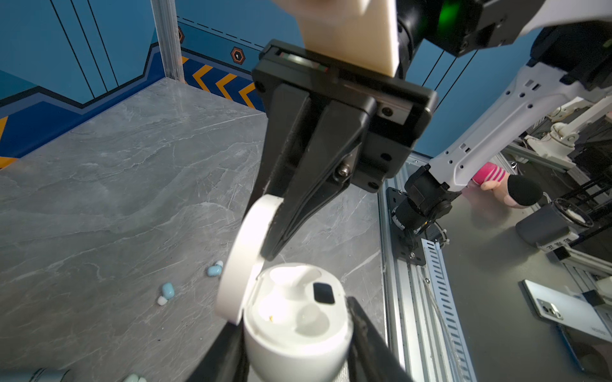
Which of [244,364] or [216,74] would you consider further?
[216,74]

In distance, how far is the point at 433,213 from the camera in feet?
1.354

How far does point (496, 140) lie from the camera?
33.1 centimetres

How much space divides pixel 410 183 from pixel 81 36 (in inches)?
29.52

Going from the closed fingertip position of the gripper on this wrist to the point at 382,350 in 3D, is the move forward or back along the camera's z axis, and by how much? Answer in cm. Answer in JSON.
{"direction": "back", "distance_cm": 2.9}

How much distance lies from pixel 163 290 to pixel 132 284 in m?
0.050

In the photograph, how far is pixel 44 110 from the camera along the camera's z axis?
1.409 ft

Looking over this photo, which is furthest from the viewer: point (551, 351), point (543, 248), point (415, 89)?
point (543, 248)

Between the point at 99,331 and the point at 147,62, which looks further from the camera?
the point at 147,62

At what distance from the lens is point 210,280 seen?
1.108 feet

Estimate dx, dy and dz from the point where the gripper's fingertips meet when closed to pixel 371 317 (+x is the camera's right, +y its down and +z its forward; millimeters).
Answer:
(124, 156, 268)

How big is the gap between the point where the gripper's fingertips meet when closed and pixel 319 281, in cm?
1.8

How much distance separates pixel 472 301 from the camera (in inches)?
16.87

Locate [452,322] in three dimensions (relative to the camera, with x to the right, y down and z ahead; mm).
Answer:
(281, 231, 390)

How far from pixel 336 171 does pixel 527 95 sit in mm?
354

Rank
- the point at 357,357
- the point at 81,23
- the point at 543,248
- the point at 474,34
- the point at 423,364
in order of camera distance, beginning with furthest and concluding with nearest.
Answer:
the point at 543,248 → the point at 81,23 → the point at 423,364 → the point at 474,34 → the point at 357,357

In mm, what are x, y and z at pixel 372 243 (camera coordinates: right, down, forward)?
(158, 113, 461)

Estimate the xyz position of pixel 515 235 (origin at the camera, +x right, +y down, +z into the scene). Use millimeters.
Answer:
(600, 125, 593)

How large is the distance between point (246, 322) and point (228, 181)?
426mm

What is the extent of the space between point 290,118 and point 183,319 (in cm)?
32.0

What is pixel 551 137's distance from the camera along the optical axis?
0.966m

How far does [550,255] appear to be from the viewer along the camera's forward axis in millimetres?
572

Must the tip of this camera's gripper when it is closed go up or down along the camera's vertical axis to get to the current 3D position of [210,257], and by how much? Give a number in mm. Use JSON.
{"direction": "down", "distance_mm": 59}

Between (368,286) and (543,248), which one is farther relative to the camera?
(543,248)

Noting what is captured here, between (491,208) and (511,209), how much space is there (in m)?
0.082

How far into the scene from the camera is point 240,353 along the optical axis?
0.234 ft

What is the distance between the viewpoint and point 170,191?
422mm
